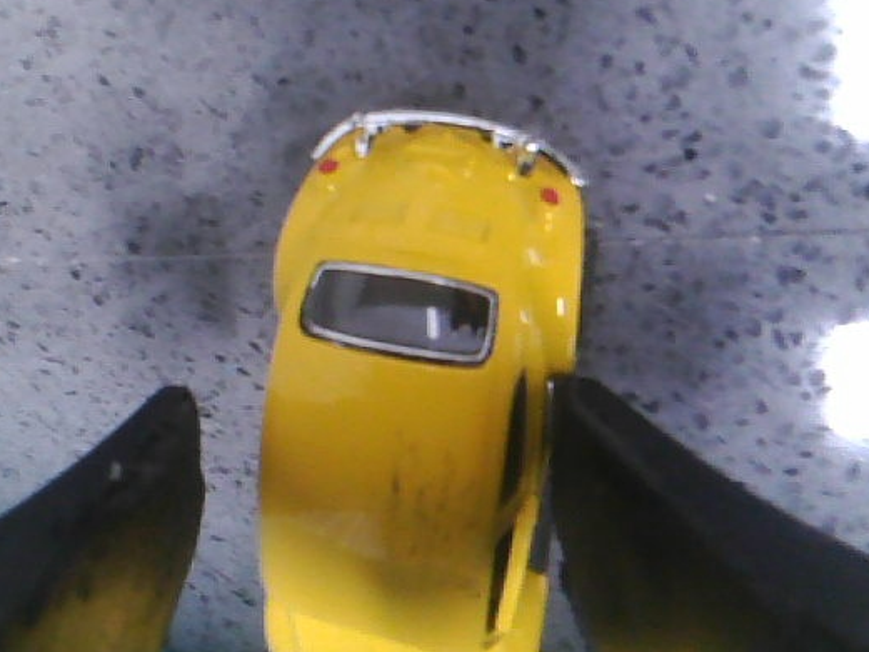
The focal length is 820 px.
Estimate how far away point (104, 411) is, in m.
0.17
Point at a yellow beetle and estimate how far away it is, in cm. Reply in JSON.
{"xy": [429, 252], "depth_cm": 10.9}
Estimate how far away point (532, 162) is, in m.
0.12
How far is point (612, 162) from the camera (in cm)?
12.3
